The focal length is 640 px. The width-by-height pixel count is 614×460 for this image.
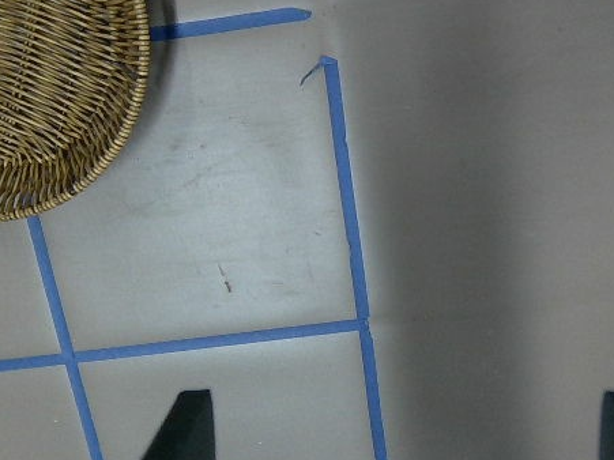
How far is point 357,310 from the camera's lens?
50.1 cm

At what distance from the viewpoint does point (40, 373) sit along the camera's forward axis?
538 millimetres

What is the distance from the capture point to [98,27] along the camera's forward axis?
17.29 inches

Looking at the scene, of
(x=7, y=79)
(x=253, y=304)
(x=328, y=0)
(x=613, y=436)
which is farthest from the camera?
(x=253, y=304)

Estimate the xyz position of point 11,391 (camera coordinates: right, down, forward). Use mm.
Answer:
(-242, 132, 546)

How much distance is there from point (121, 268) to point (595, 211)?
0.362 meters

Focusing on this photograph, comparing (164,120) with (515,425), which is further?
(515,425)

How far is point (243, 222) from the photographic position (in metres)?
0.483

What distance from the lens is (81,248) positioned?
1.637 feet

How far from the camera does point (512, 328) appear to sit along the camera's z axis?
1.630 feet

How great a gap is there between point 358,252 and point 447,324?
0.093 metres

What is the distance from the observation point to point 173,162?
0.471 m

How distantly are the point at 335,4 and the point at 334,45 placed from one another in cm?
2.7

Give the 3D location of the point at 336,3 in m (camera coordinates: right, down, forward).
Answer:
(0.020, -0.154, 0.425)

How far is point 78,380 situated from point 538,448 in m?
0.386

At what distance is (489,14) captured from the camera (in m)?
0.420

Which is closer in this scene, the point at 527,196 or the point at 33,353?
the point at 527,196

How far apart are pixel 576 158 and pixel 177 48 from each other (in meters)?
0.295

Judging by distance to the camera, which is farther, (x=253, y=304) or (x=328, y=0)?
(x=253, y=304)

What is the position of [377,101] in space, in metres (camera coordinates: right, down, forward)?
(0.050, -0.091, 0.446)

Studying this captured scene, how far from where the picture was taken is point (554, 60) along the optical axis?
0.426 m

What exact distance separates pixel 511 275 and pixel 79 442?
1.261 ft

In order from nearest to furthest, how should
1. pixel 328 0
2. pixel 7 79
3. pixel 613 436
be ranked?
pixel 613 436 → pixel 328 0 → pixel 7 79
